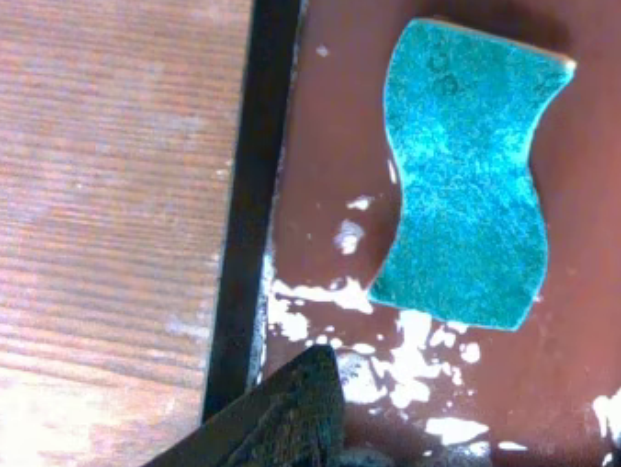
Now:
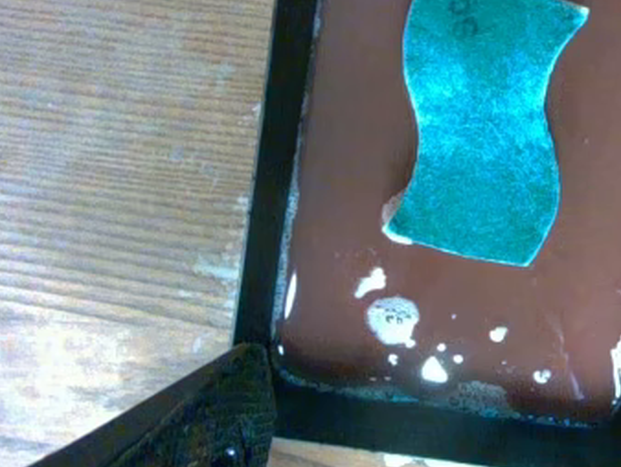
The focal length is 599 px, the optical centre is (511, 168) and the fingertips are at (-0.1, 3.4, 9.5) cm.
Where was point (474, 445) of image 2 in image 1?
out of view
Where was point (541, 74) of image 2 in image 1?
[524, 131]
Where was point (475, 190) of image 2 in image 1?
[459, 254]
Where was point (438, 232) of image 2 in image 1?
[421, 297]
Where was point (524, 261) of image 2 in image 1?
[513, 325]
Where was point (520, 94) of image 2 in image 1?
[503, 152]
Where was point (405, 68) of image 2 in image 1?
[386, 126]
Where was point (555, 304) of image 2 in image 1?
[546, 367]
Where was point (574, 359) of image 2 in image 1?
[565, 423]
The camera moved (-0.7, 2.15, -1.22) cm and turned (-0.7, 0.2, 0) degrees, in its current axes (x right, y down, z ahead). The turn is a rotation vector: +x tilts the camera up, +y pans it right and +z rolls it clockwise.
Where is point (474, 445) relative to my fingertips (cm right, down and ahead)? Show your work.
Match in image 1: out of view, so can't triangulate
Estimated depth ≈ 27.4 cm
Right of the camera = (x − centre x) × depth ÷ focal length = (474 − 511) × 27.4 ÷ 599 = -1.7 cm
Down from the camera = (y − centre y) × depth ÷ focal length = (445 − 168) × 27.4 ÷ 599 = 12.7 cm
From the fingertips = (right, down, depth) − fingertips = (-1.7, 12.7, 27.4) − (-0.1, 3.4, 9.5) = (-1.6, 9.3, 17.9) cm
Between the fingers? no
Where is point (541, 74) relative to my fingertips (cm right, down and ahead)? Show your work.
Match in image 1: (524, 131)
Lens distortion: small
With the camera's turn undone = (524, 131) rotated by (0.7, -0.2, 0) degrees = (522, 124)
Shift in y = 124 − 74 = 50 px
Pixels from centre = 124 − 168 = -44 px
Depth = (focal length × move down − pixels from centre × move ahead) ÷ shift = (599 × 2.15 − (-44) × (-1.22)) ÷ 50 = (1287.85 − 53.68) ÷ 50 = 1234.17 ÷ 50 = 24.7 cm
Right of the camera = (x − centre x) × depth ÷ focal length = (541 − 511) × 24.7 ÷ 599 = 1.2 cm
Down from the camera = (y − centre y) × depth ÷ focal length = (74 − 168) × 24.7 ÷ 599 = -3.9 cm
From the fingertips = (right, down, depth) − fingertips = (1.2, -3.9, 24.7) − (-0.1, 3.4, 9.5) = (1.3, -7.3, 15.2) cm
Between the fingers? no
